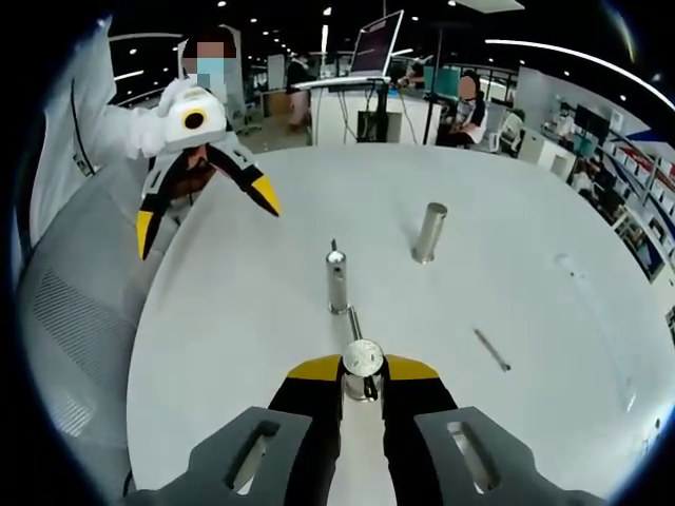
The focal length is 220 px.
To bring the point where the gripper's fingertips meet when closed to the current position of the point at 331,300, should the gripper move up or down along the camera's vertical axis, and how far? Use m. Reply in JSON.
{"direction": "up", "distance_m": 0.027}

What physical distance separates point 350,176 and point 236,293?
0.27 meters

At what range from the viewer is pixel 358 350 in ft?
0.33

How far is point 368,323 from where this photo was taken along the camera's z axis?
18.2 cm

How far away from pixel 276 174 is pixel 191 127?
22.6cm

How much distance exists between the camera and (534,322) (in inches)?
6.76

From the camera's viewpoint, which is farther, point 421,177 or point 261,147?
point 261,147

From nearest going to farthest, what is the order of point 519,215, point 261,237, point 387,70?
point 261,237, point 519,215, point 387,70

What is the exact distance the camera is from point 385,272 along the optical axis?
221mm

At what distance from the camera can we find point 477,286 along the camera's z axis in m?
0.21

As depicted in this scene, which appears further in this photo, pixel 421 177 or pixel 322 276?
pixel 421 177

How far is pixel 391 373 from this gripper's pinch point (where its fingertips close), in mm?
40

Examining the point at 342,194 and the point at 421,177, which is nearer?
the point at 342,194

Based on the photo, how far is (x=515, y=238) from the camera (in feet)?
0.87

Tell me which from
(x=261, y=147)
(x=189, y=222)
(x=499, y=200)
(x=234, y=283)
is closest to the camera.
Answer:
(x=234, y=283)

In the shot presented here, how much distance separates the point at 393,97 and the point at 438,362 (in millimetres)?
2030

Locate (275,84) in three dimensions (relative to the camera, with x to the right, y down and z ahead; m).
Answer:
(-1.614, -3.733, 3.545)

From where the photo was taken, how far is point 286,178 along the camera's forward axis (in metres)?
0.37

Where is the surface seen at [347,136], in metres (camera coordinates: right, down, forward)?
(-0.029, -1.080, 1.781)

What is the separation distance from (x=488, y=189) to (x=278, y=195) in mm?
392

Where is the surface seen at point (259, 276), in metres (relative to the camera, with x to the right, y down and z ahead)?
(-0.092, 0.019, 0.214)

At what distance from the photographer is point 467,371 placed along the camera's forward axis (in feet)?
0.48

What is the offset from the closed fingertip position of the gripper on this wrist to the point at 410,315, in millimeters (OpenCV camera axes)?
(48, -11, 61)

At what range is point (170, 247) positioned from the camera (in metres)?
0.24

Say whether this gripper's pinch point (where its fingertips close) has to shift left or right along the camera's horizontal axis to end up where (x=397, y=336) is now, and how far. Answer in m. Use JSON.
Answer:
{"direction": "right", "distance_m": 0.034}

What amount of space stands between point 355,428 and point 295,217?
24.7 cm

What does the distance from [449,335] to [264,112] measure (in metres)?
5.19
